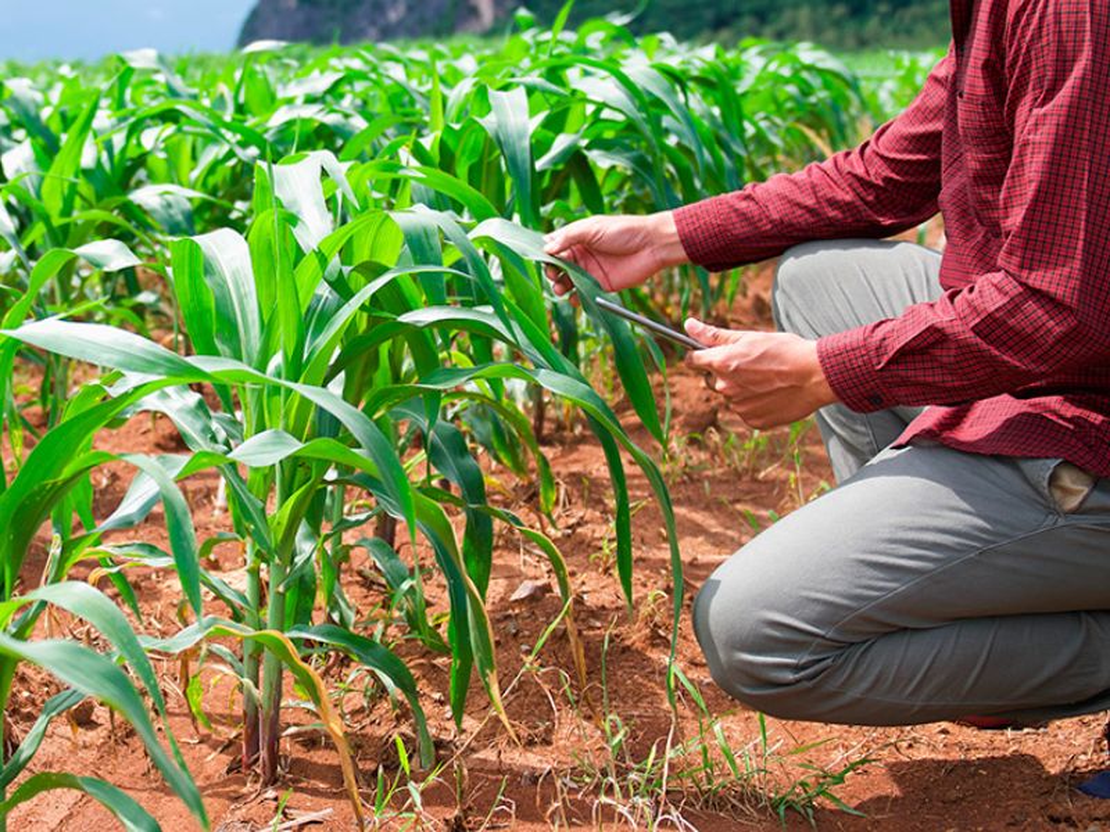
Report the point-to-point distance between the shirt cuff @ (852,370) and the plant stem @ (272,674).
2.4 ft

